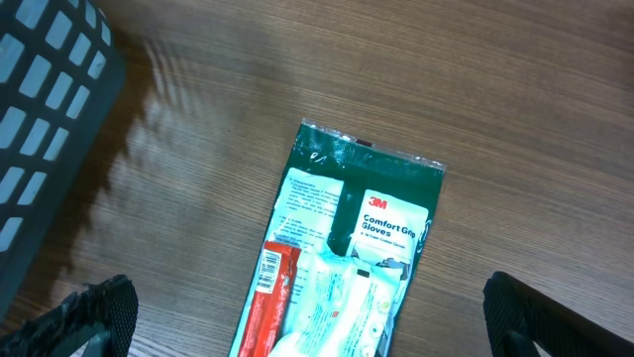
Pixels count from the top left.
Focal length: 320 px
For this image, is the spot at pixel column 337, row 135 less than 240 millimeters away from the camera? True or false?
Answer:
false
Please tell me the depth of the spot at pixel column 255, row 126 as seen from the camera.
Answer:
approx. 305 millimeters
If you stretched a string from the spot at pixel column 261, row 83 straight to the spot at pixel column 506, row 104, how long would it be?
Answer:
approx. 244 millimeters
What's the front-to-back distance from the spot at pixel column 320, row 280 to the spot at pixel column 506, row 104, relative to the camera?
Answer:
approx. 64 millimeters
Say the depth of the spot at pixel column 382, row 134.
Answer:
approx. 308 millimeters
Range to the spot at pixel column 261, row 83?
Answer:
approx. 313 millimeters
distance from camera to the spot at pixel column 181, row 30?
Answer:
approx. 320 millimeters
